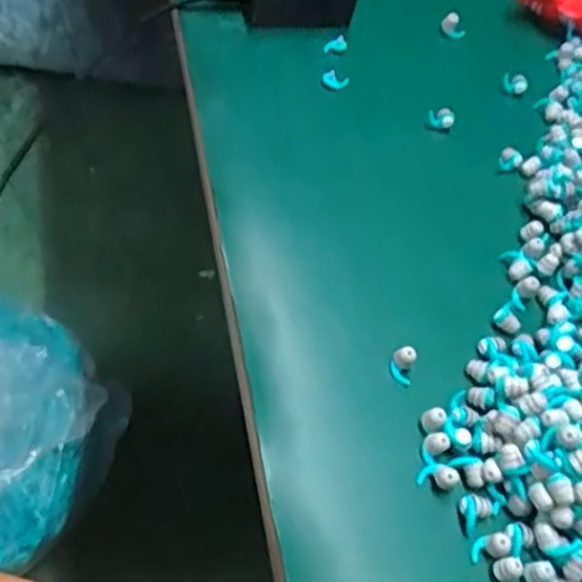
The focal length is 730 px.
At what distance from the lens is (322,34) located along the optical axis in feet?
1.823

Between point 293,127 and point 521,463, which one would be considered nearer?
point 521,463

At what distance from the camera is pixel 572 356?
413 mm

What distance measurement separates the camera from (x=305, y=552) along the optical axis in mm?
338

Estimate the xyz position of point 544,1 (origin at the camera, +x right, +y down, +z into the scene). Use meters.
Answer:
(0.195, -0.224, 0.607)

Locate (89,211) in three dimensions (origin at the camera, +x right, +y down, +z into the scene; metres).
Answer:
(-0.466, -0.182, 1.656)

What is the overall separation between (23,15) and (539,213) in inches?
45.80

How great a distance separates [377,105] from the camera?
1.750ft

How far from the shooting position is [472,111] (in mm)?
552

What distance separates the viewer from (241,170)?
18.30 inches

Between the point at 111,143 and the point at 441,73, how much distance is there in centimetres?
110.3

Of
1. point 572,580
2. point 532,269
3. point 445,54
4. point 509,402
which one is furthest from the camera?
point 445,54

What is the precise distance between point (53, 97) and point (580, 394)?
1.264 m

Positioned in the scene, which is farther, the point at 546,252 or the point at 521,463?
the point at 546,252

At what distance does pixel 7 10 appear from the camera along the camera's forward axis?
1.344 meters

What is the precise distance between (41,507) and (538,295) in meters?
0.620

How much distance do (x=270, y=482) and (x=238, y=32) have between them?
1.120ft

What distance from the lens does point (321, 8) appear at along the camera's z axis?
556 millimetres

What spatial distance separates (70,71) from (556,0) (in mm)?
1150

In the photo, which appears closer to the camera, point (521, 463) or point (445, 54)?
point (521, 463)

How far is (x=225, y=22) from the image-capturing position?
0.549m

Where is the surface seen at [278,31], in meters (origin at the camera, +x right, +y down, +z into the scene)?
(-0.011, -0.189, 0.547)

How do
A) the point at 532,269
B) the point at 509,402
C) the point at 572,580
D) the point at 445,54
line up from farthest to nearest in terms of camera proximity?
the point at 445,54, the point at 532,269, the point at 509,402, the point at 572,580
